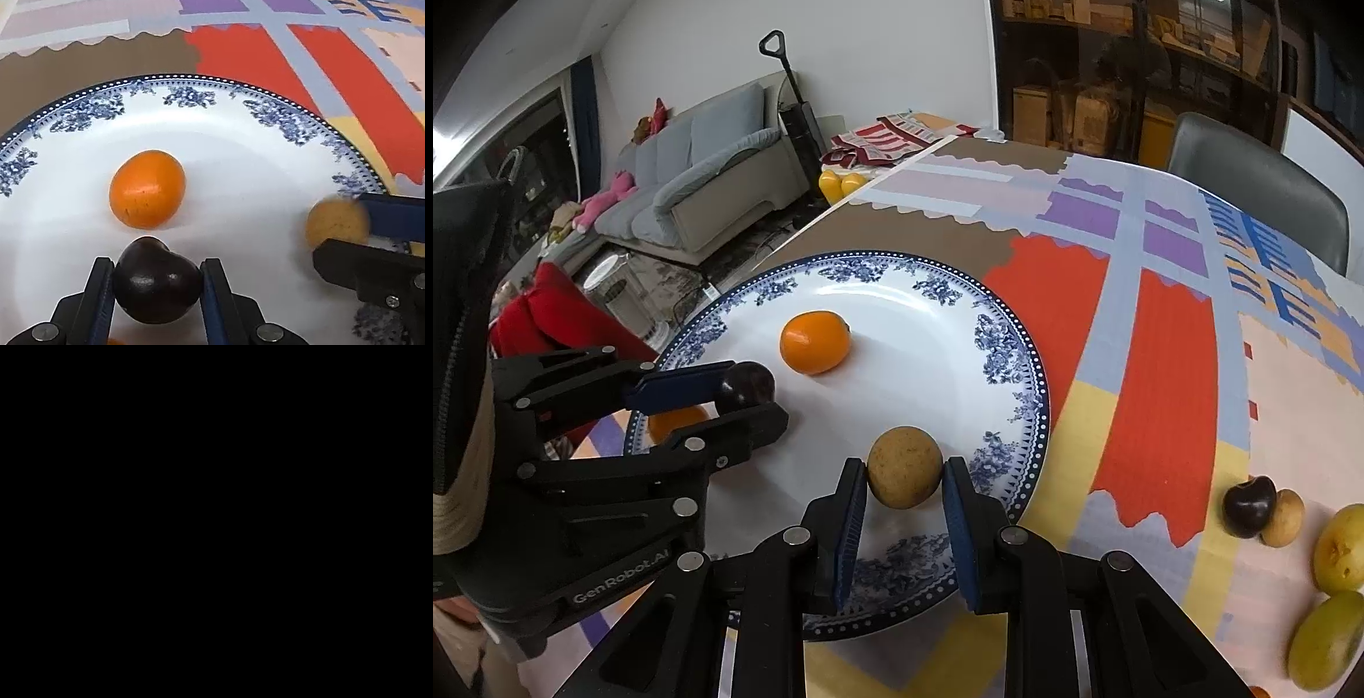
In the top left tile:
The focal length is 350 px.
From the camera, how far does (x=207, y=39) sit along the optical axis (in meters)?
0.262

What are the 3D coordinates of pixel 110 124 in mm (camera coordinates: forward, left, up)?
(183, 55, 27)

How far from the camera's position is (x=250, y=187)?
16.9 centimetres

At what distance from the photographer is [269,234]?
15.4 centimetres

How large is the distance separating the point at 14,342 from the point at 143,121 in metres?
0.142

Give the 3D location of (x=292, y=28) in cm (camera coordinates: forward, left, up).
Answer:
(29.1, -7.6, 13.0)

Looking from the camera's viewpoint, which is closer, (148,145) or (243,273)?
(243,273)

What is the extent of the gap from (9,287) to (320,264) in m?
0.128

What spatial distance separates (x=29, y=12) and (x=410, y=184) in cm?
36.3

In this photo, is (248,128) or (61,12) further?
(61,12)

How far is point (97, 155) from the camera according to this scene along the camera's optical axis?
0.172 meters

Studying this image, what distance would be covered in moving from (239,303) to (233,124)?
11.6 centimetres

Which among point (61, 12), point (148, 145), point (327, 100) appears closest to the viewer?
point (148, 145)

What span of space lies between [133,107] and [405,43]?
297 millimetres

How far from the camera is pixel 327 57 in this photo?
10.41 inches

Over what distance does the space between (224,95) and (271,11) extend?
0.165 metres

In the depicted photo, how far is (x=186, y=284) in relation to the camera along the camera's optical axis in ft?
0.353

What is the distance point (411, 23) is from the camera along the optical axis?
0.356 m

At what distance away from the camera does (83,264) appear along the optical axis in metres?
0.136

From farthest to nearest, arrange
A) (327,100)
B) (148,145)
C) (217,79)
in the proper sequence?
(327,100) > (217,79) > (148,145)

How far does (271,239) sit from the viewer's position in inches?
6.01

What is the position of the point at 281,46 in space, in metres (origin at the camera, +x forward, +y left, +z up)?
(0.267, -0.058, 0.102)

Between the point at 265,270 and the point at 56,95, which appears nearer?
the point at 265,270
